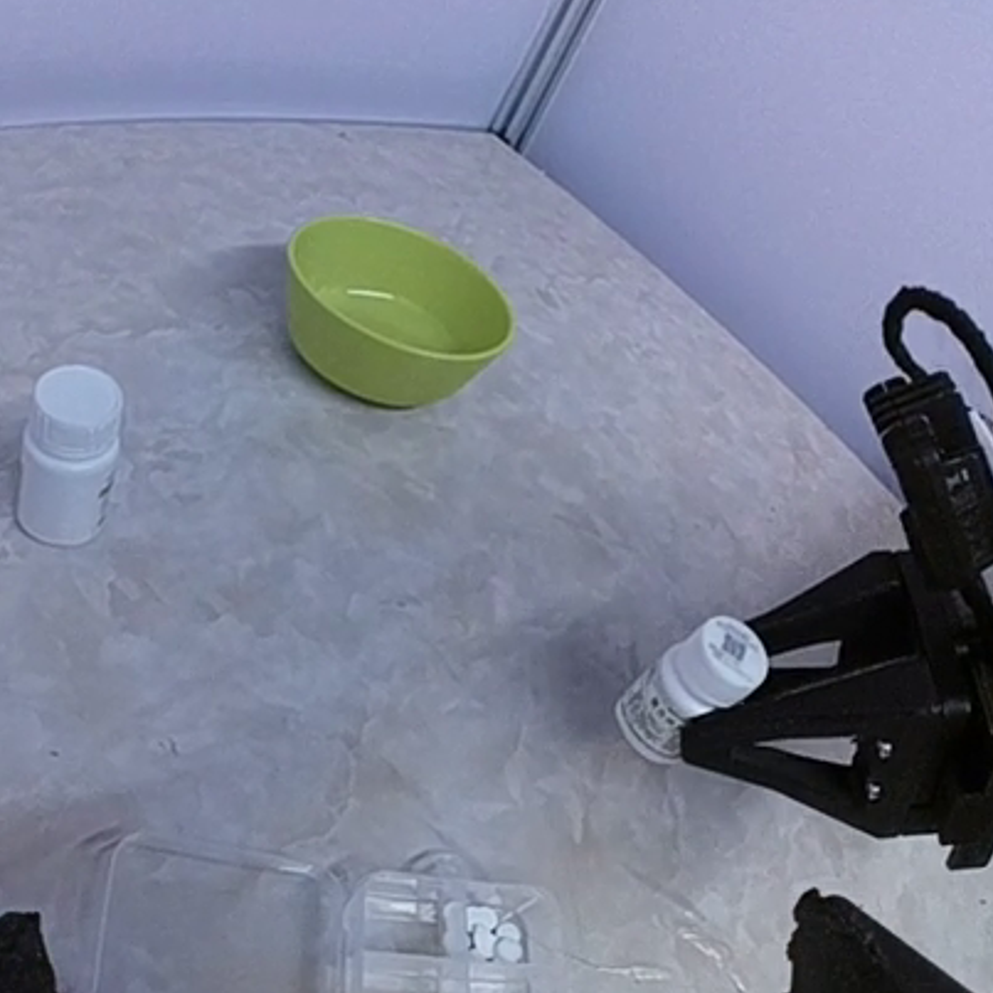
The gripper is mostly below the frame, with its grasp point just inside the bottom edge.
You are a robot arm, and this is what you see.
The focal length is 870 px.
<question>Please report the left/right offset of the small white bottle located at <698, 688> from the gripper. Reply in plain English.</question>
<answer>For the small white bottle located at <698, 688>: 3.3 inches right.</answer>
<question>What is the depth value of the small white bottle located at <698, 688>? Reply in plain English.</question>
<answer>Approximately 9.7 inches.</answer>
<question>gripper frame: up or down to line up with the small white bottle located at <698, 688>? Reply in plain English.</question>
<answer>For pointing at the small white bottle located at <698, 688>, the required vertical shift in the gripper's frame is down.</answer>
